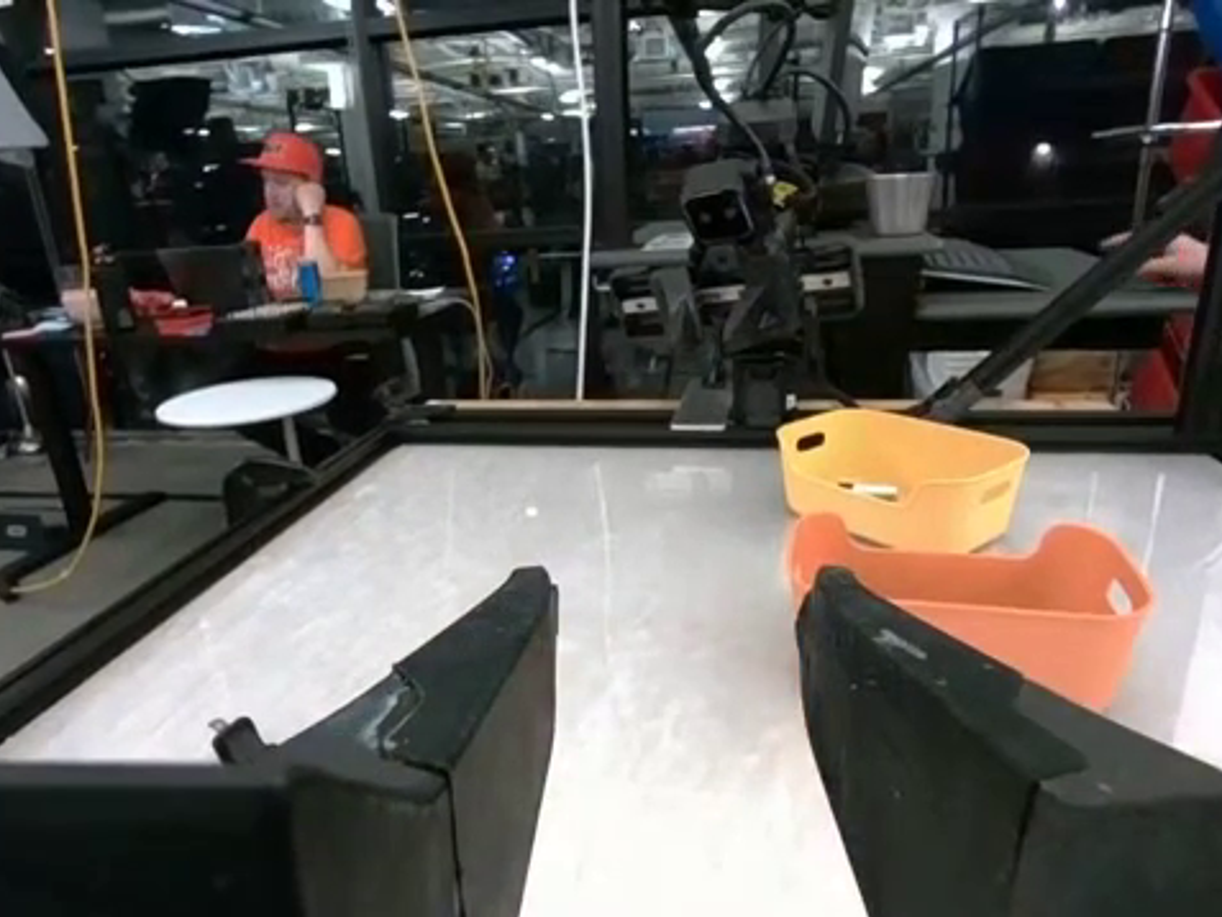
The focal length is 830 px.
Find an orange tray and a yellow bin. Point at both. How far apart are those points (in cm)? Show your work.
Orange tray: pixel (1043, 626), depth ≈ 35.8 cm
Yellow bin: pixel (877, 452), depth ≈ 64.0 cm
Offset across the image ≈ 8.6 cm
Depth offset = 64.0 − 35.8 = 28.2 cm
Distance = √(offset across the image² + depth offset²) = √(8.6² + 28.2²) = 29.5 cm
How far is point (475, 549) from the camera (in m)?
0.608
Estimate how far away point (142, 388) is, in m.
2.350
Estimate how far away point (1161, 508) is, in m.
0.592
